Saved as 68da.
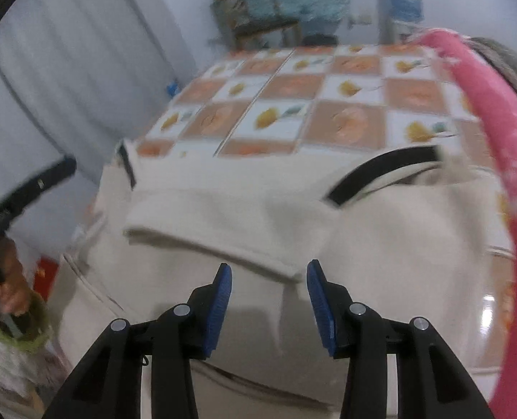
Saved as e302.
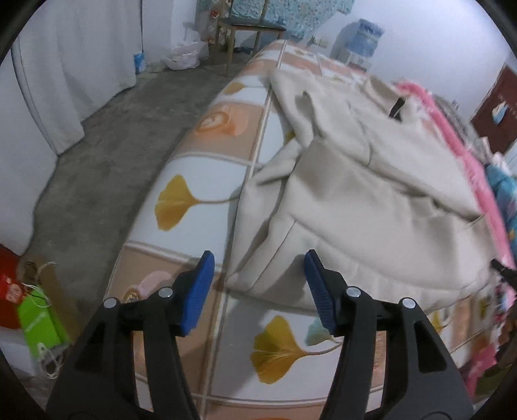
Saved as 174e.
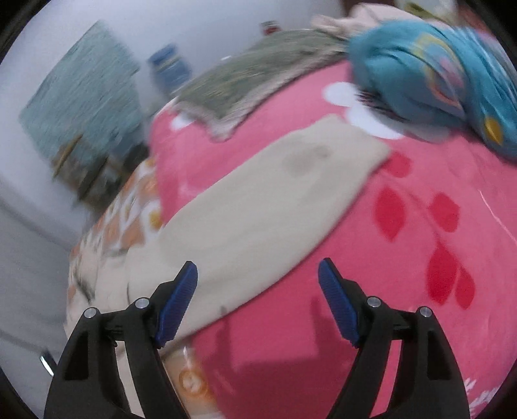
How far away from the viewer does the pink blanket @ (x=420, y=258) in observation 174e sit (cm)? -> 13.4
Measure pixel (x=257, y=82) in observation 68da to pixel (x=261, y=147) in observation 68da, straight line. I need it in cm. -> 19.3
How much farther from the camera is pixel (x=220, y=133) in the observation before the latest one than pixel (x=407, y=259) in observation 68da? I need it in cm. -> 6.9
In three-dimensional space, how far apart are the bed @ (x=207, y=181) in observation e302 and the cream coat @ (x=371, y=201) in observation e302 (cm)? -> 14.3
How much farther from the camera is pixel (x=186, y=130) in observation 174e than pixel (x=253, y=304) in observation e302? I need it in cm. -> 27.7
